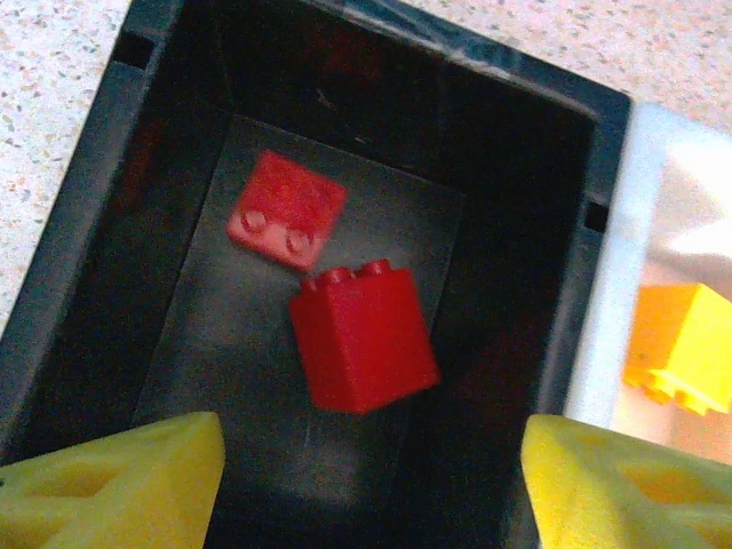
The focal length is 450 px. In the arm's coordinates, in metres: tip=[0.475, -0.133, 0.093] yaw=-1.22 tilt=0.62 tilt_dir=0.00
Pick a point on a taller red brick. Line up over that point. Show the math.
Taller red brick: pixel (360, 337)
Spot straight below the gripper: (338, 400)
Error right in the image ≈ 0.006 m
Error up in the image ≈ 0.019 m
Image right, in the arm's axes = (cos(yaw), sin(yaw)) = (cos(-1.22), sin(-1.22)) = (0.344, -0.939)
Image up, in the arm's axes = (-sin(yaw), cos(yaw)) = (0.939, 0.344)
Move = error right × image right + error up × image up = 0.006 × (0.344, -0.939) + 0.019 × (0.939, 0.344) = (0.020, 0.001) m
Target = tip + move = (0.475, -0.133) + (0.020, 0.001) = (0.495, -0.132) m
Length of the move = √(0.020² + 0.001²) = 0.02002 m
Already lined up (within 0.02 m)? 0.02002 ≥ 0.02, so no
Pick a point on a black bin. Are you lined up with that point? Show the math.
Black bin: pixel (80, 229)
Spot straight below the gripper: (338, 400)
Error right in the image ≈ -0.058 m
Error up in the image ≈ 0.042 m
Image right, in the arm's axes = (cos(yaw), sin(yaw)) = (cos(-1.22), sin(-1.22)) = (0.344, -0.939)
Image up, in the arm's axes = (-sin(yaw), cos(yaw)) = (0.939, 0.344)
Move = error right × image right + error up × image up = -0.058 × (0.344, -0.939) + 0.042 × (0.939, 0.344) = (0.019, 0.069) m
Target = tip + move = (0.475, -0.133) + (0.019, 0.069) = (0.494, -0.064) m
Length of the move = √(0.019² + 0.069²) = 0.072 m
Lined up (within 0.02 m)? 0.072 ≥ 0.02, so no
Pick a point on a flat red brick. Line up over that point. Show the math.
Flat red brick: pixel (286, 212)
Spot straight below the gripper: (338, 400)
Error right in the image ≈ -0.016 m
Error up in the image ≈ 0.061 m
Image right, in the arm's axes = (cos(yaw), sin(yaw)) = (cos(-1.22), sin(-1.22)) = (0.344, -0.939)
Image up, in the arm's axes = (-sin(yaw), cos(yaw)) = (0.939, 0.344)
Move = error right × image right + error up × image up = -0.016 × (0.344, -0.939) + 0.061 × (0.939, 0.344) = (0.052, 0.036) m
Target = tip + move = (0.475, -0.133) + (0.052, 0.036) = (0.527, -0.097) m
Length of the move = √(0.052² + 0.036²) = 0.063 m
Already lined up (within 0.02 m)? 0.063 ≥ 0.02, so no
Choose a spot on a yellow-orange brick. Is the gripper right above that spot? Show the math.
Yellow-orange brick: pixel (675, 349)
Spot straight below the gripper: (338, 400)
Error right in the image ≈ 0.128 m
Error up in the image ≈ 0.014 m
Image right, in the arm's axes = (cos(yaw), sin(yaw)) = (cos(-1.22), sin(-1.22)) = (0.344, -0.939)
Image up, in the arm's axes = (-sin(yaw), cos(yaw)) = (0.939, 0.344)
Move = error right × image right + error up × image up = 0.128 × (0.344, -0.939) + 0.014 × (0.939, 0.344) = (0.057, -0.115) m
Target = tip + move = (0.475, -0.133) + (0.057, -0.115) = (0.532, -0.248) m
Length of the move = √(0.057² + (-0.115)²) = 0.128 m
Lined up (within 0.02 m)? 0.128 ≥ 0.02, so no
